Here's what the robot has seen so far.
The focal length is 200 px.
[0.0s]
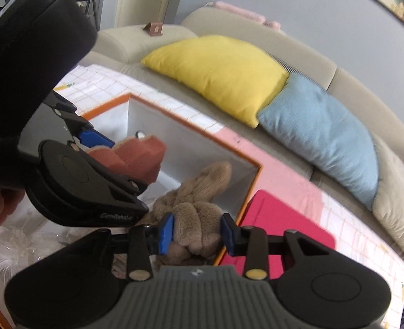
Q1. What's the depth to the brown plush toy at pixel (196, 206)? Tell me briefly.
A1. Maybe 5.4 in.

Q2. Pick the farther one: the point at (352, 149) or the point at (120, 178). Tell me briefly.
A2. Looks like the point at (352, 149).

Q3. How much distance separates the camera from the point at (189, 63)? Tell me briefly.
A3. It's about 20.2 in away.

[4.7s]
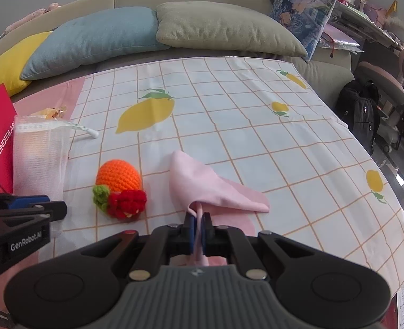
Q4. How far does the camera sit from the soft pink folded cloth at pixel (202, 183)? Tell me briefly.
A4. 6.6 in from the camera.

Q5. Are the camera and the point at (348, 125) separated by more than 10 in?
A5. Yes.

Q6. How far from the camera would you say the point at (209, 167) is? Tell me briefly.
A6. 8.0 in.

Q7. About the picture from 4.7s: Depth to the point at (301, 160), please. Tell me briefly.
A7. Maybe 8.7 in.

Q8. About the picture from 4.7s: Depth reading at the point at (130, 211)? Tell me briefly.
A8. Its depth is about 5.9 in.

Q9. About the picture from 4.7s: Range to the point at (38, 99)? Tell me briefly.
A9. About 12.8 in from the camera.

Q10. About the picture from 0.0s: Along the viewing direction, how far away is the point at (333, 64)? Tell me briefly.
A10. The depth is 33.2 in.

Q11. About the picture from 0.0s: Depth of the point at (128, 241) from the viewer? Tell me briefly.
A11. Maybe 3.1 in.

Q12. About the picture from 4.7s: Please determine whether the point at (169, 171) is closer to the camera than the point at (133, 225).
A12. No.

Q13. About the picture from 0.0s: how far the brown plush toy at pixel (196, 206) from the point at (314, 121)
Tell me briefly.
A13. Roughly 17.5 in in a straight line.

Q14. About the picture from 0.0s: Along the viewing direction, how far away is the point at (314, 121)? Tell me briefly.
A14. The depth is 17.5 in.

